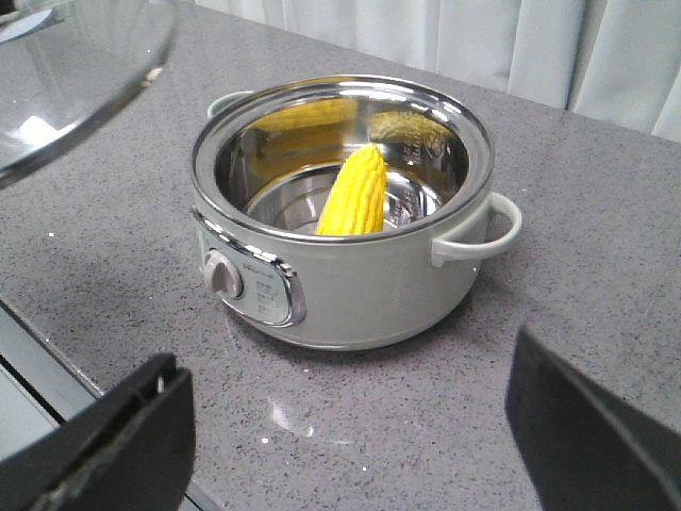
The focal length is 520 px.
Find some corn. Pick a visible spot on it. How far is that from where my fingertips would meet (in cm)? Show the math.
Where the fingertips would meet: at (350, 386), depth ≈ 11.7 cm
Corn: at (353, 208), depth ≈ 42.0 cm
Forward = object depth - fingertip depth = 42.0 - 11.7 = 30.3 cm
Right of the fingertips ≈ 1.0 cm
Down from the fingertips ≈ -6.0 cm
Distance = √(forward² + right² + down²) = √(30.3² + 1.0² + (-6.0)²) = 30.9 cm
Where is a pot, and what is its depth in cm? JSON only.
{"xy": [272, 148], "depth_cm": 49.5}
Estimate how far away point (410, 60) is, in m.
0.830
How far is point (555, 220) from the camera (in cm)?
54.7
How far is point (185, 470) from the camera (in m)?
0.111
